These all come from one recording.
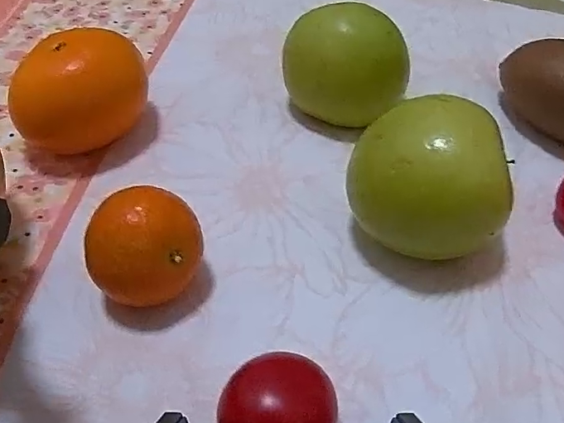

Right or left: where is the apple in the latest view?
Right
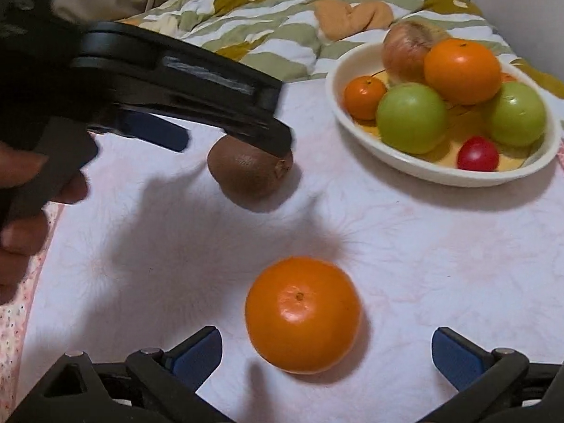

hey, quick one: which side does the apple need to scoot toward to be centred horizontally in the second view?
Left
